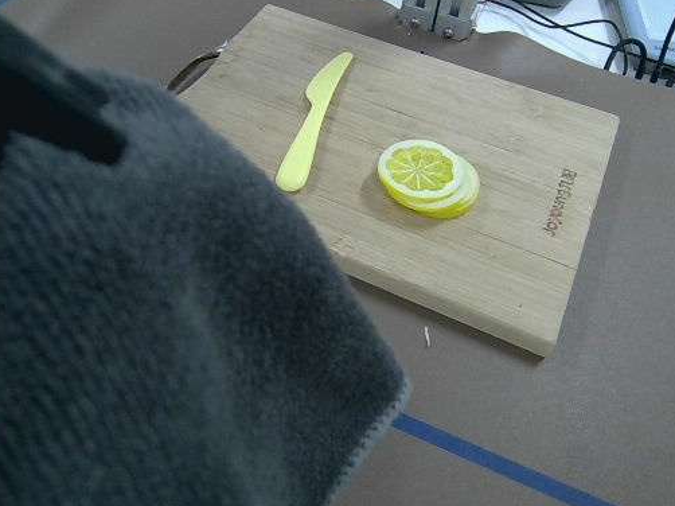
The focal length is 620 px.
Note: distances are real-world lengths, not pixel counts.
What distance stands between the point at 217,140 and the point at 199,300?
0.103 feet

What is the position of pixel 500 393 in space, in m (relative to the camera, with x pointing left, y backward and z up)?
(-0.096, -0.372, -0.083)

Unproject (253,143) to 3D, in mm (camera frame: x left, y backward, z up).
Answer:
(63, -464, 82)

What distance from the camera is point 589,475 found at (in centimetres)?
34.7

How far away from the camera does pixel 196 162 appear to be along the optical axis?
114 millimetres

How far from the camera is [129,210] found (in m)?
0.102

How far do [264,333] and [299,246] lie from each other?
0.021m

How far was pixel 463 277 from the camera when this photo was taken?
403 millimetres

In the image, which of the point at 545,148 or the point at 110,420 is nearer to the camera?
the point at 110,420

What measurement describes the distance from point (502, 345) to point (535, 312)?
0.029 meters

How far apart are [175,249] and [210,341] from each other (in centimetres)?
2.1

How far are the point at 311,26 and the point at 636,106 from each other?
29.3cm

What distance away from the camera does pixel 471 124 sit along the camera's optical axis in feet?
1.624

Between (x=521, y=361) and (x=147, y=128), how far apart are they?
0.327m

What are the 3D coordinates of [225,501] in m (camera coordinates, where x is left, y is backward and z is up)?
(0.022, -0.119, -0.048)

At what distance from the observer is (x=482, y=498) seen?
1.098 feet

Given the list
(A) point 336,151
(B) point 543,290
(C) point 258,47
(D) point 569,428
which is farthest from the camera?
(C) point 258,47

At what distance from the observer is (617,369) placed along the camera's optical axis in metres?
0.388

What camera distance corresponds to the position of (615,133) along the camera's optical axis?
1.644ft

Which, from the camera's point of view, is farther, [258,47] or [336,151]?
[258,47]

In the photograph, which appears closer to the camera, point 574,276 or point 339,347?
point 339,347

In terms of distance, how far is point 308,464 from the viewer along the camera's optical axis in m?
0.157

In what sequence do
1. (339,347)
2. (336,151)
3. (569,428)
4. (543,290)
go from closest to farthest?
(339,347) → (569,428) → (543,290) → (336,151)
